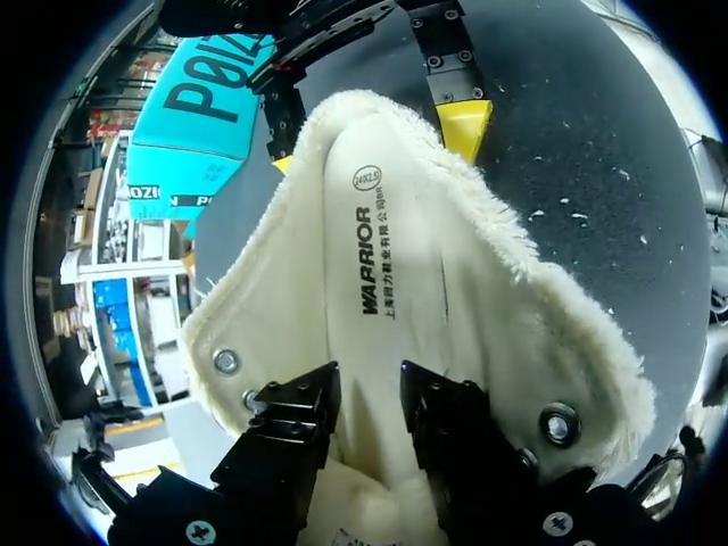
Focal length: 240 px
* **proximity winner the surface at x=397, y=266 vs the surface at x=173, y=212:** the surface at x=397, y=266
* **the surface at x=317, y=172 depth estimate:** 11.3 cm
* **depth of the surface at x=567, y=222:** 7.8 cm
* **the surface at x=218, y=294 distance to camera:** 7.7 cm
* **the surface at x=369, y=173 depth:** 10.3 cm
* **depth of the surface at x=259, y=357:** 9.4 cm
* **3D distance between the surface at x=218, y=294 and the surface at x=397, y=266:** 7.6 cm
